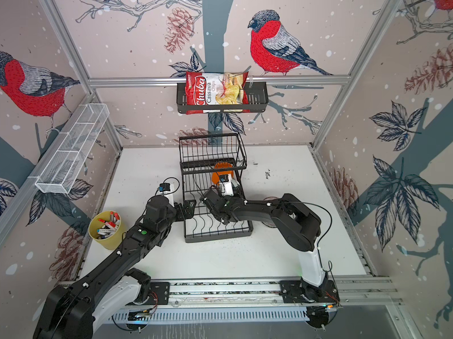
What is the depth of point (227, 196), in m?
0.83
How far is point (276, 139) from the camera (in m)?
1.26
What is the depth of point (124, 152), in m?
1.23
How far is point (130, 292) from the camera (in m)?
0.60
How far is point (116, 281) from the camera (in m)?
0.49
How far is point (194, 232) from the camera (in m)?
0.88
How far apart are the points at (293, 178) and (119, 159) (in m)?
0.98
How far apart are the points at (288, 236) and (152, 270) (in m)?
0.55
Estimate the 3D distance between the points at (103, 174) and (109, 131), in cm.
24.4
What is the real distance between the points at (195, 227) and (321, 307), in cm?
53.1
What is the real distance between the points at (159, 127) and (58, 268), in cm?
77.7
